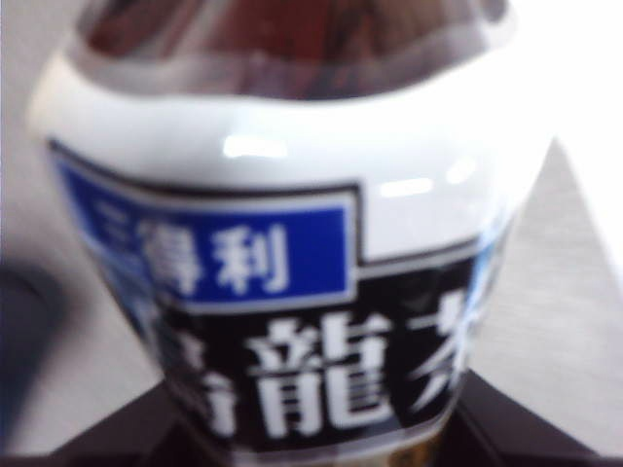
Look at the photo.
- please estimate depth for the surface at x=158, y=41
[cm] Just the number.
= 10.6
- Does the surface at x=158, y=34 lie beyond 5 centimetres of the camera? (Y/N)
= Y
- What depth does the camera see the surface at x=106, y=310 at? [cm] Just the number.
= 28.2
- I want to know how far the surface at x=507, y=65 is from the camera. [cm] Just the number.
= 13.8
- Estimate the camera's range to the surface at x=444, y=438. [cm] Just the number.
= 8.2
